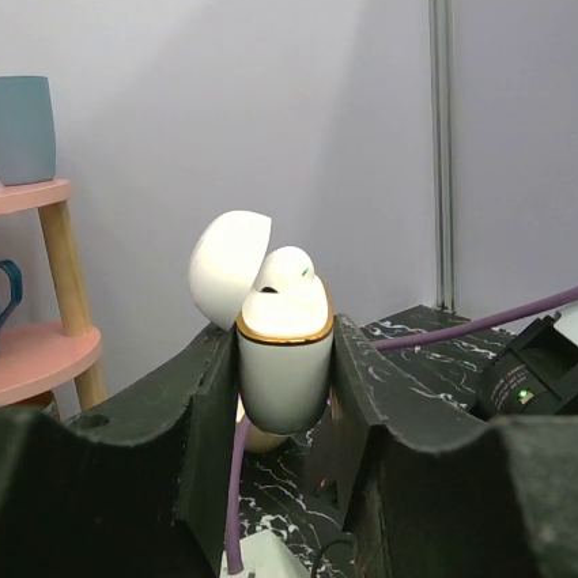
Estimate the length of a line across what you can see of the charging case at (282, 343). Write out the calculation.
True span ≈ 5.2 cm
Edge pixels: (223, 215), (317, 419)
Span in the image = sqrt((317 - 223)^2 + (419 - 215)^2) = 225 px
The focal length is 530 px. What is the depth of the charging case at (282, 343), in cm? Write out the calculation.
Depth = focal length * true span / span in the image = 530 * 5.2 / 225 = 12.2 cm
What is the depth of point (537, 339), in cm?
29.3
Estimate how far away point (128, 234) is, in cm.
73.5
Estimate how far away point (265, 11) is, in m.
0.79
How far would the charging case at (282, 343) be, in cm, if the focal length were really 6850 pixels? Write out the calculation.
Depth = focal length * true span / span in the image = 6850 * 5.2 / 225 = 158.3 cm
